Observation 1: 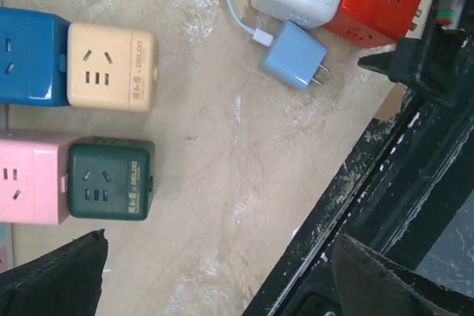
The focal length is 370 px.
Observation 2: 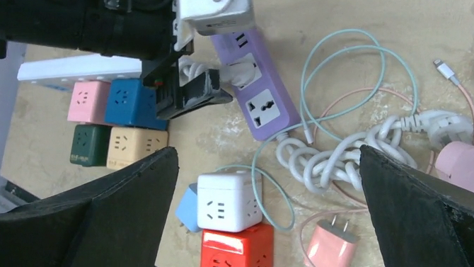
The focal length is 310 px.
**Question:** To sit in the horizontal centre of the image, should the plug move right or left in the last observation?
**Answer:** left

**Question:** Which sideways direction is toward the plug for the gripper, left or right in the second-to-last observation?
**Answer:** left

